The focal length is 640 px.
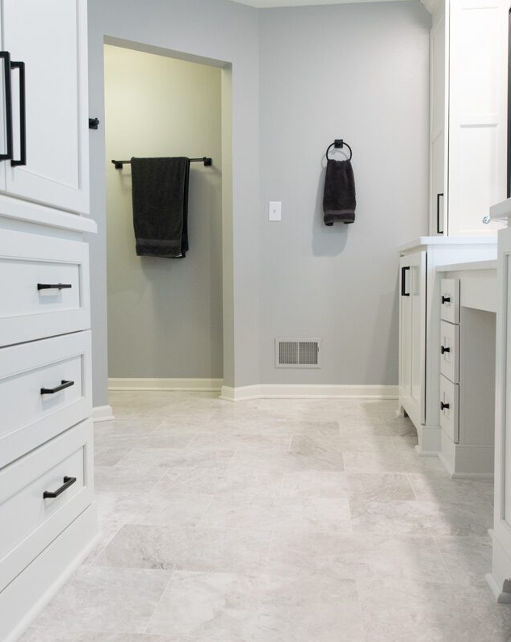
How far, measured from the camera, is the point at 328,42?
3844mm

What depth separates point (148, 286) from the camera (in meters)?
4.16

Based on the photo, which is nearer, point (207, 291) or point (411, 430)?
point (411, 430)

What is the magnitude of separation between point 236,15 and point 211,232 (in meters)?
1.30

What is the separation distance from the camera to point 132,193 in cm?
407

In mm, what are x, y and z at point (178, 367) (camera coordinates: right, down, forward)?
(-505, 307, 4194)

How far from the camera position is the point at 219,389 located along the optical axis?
417 centimetres

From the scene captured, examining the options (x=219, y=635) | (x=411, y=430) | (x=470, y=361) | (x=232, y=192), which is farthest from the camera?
(x=232, y=192)

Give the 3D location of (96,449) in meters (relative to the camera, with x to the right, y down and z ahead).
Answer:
(-0.70, 0.56, 2.78)

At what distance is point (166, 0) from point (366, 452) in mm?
2626

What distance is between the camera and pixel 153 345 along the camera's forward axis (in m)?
4.18

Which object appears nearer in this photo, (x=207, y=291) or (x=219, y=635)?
(x=219, y=635)

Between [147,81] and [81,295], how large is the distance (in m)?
2.86

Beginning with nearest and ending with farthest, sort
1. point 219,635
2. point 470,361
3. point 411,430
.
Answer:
point 219,635 → point 470,361 → point 411,430

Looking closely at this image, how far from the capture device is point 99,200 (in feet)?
10.7

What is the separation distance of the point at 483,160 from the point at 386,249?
0.76 metres

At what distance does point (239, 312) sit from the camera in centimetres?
386

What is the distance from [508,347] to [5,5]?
1242 millimetres

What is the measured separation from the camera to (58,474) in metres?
1.50

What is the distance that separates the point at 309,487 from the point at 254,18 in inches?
113

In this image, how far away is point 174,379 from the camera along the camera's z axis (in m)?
4.20

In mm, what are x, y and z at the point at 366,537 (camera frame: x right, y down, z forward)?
(311, 605, 1812)

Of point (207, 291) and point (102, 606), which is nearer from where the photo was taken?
point (102, 606)
